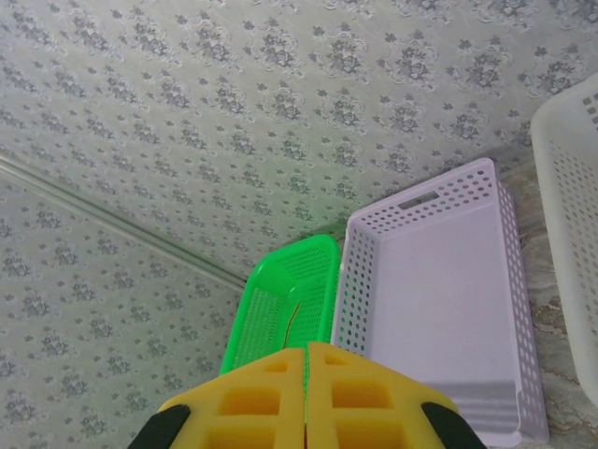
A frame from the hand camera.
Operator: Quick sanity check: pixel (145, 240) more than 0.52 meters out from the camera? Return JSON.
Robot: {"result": true}
